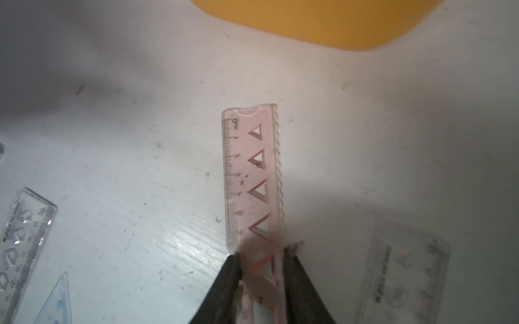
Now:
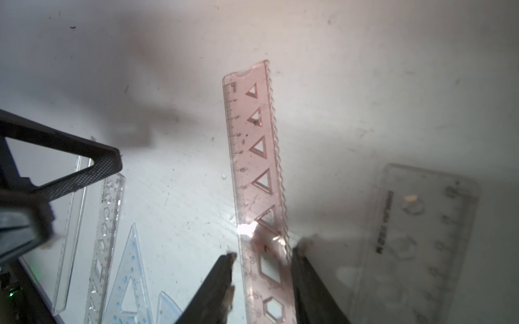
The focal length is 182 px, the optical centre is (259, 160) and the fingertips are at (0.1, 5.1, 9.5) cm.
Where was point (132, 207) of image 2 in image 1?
[64, 250]
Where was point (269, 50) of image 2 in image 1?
[283, 96]
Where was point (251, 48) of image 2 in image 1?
[264, 89]
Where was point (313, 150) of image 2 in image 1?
[318, 201]
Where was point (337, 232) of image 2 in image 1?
[341, 284]
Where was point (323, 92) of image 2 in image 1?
[331, 148]
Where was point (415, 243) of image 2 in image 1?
[406, 292]
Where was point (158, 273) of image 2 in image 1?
out of view
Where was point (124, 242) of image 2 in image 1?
[41, 300]
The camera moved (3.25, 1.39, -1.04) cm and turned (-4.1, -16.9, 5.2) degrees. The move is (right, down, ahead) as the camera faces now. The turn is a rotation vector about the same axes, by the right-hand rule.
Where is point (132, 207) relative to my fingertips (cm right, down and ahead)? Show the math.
In image 1: (64, 250)
Lens distortion: small
Without the rotation = (64, 250) rotated by (4.1, 16.9, -5.2) degrees = (163, 229)
Shift in x = 163 - 132 = 31 px
Pixels from centre = 163 - 259 = -96 px
Depth = (focal length * move right - pixels from centre * move ahead) / shift = (182 * 3.25 - (-96) * (-1.04)) / 31 = (591.5 - 99.84) / 31 = 491.66 / 31 = 15.9 cm
Right of the camera ≈ -11.1 cm
Down from the camera ≈ 3.8 cm
From the fingertips = (right, down, depth) - fingertips = (-11.1, 3.8, 15.9) - (0.1, 5.1, 9.5) = (-11.2, -1.3, 6.4) cm
Between the fingers? no
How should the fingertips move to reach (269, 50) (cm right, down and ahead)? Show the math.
In image 1: (283, 96)
Lens distortion: small
Without the rotation = (283, 96) rotated by (4.1, 16.9, -5.2) degrees = (336, 70)
Shift in x = 336 - 269 = 67 px
Pixels from centre = 336 - 259 = 77 px
Depth = (focal length * move right - pixels from centre * move ahead) / shift = (182 * 3.25 - 77 * (-1.04)) / 67 = (591.5 - (-80.08)) / 67 = 671.58 / 67 = 10.0 cm
Right of the camera ≈ 0.6 cm
Down from the camera ≈ -5.7 cm
From the fingertips = (right, down, depth) - fingertips = (0.6, -5.7, 10.0) - (0.1, 5.1, 9.5) = (0.5, -10.8, 0.5) cm
Between the fingers? no
